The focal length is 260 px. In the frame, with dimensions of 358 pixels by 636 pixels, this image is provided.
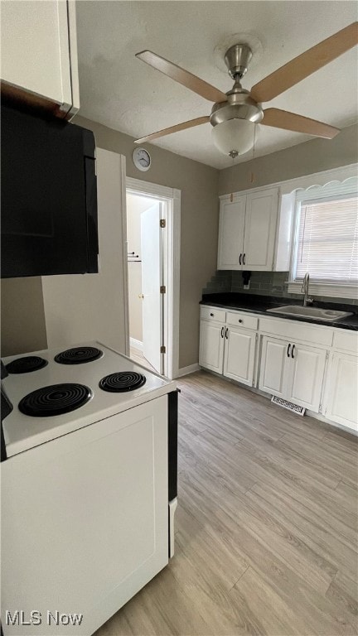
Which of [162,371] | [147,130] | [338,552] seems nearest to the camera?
[338,552]

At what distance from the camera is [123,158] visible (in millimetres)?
1630

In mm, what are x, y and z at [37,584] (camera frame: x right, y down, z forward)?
(-422, 796, 781)

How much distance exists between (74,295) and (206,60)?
1.60 metres

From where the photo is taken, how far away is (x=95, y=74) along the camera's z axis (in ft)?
5.46

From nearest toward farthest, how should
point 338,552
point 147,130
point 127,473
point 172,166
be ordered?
point 127,473 → point 338,552 → point 147,130 → point 172,166

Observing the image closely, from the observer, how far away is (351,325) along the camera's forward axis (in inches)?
82.0

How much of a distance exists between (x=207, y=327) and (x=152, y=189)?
5.59 feet

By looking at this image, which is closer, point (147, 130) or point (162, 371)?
point (147, 130)

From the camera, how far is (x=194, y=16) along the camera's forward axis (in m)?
1.28

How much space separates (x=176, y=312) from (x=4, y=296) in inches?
80.8

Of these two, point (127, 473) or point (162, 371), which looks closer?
point (127, 473)

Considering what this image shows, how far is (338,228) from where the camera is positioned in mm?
2635

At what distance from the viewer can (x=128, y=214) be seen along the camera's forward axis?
4473 millimetres

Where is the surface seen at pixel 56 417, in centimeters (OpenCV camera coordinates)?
(-36, 29, 77)

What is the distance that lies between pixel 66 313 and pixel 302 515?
1.80m

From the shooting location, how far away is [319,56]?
1060 millimetres

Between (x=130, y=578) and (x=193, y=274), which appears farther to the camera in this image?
(x=193, y=274)

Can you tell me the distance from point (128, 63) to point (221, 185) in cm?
201

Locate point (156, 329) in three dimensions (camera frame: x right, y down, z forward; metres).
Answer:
(-0.30, 0.15, 3.41)

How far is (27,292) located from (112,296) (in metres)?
0.48

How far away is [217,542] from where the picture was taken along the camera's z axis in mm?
1369

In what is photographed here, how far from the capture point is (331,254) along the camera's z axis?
270 cm
